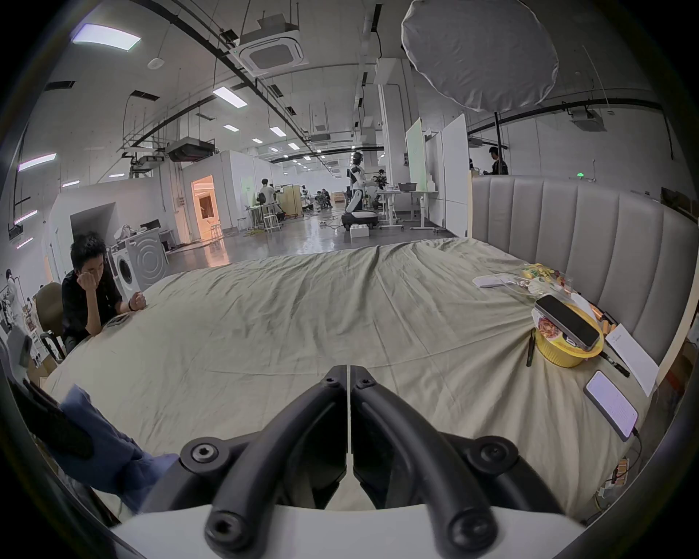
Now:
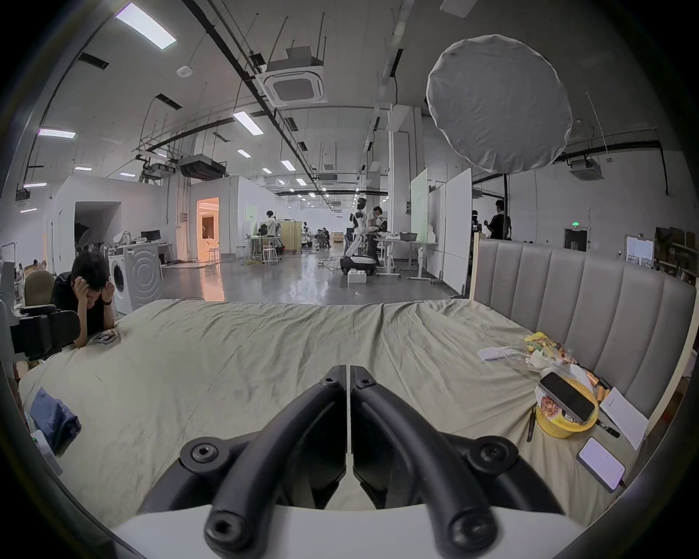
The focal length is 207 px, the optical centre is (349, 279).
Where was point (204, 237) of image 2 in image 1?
[204, 217]
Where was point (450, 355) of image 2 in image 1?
[444, 283]
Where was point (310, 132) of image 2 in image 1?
[296, 96]
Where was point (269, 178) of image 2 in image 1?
[261, 147]
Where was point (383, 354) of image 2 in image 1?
[376, 285]
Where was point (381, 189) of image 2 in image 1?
[377, 144]
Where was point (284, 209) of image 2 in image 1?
[281, 176]
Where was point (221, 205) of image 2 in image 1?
[216, 182]
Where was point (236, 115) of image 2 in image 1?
[216, 91]
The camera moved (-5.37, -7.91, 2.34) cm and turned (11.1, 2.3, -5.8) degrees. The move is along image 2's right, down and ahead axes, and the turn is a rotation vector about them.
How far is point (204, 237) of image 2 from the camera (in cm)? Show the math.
Same point in image 1: (204, 217)
Lens distortion: too large to triangulate
Estimated depth ~ 633.5 cm
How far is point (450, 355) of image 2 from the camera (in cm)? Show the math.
Same point in image 1: (444, 283)
Lens distortion: too large to triangulate
Estimated depth ~ 55.6 cm
